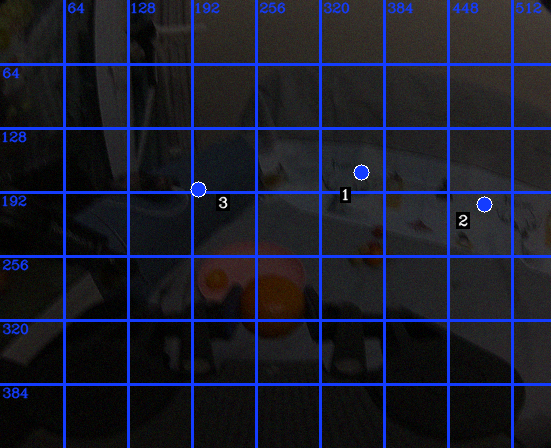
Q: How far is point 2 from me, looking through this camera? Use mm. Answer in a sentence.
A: It's roughly 595 mm from the lens.
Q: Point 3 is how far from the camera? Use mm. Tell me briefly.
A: 552 mm, roughly.
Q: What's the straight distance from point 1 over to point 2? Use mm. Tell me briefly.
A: Looks like 421 mm.
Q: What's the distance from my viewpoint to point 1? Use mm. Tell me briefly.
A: Roughly 747 mm.
